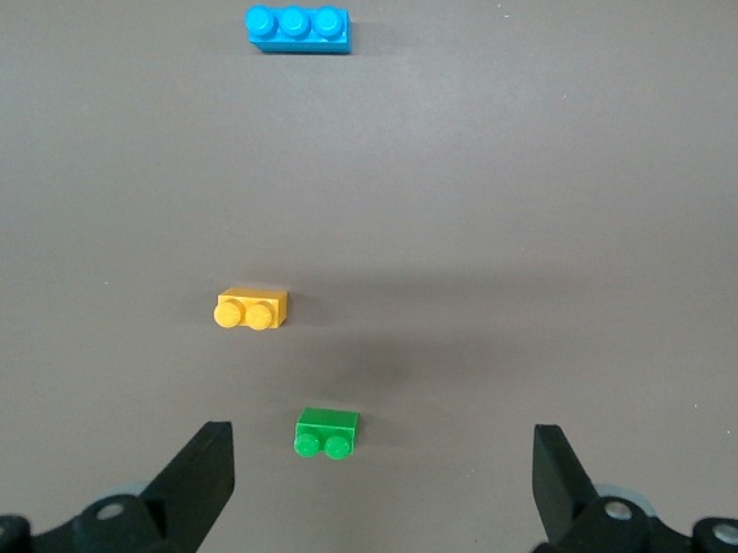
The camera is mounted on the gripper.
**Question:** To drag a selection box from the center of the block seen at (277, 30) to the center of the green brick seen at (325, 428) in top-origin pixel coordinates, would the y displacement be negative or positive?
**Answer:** positive

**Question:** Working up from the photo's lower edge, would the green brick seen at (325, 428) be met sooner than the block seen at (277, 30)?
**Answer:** yes

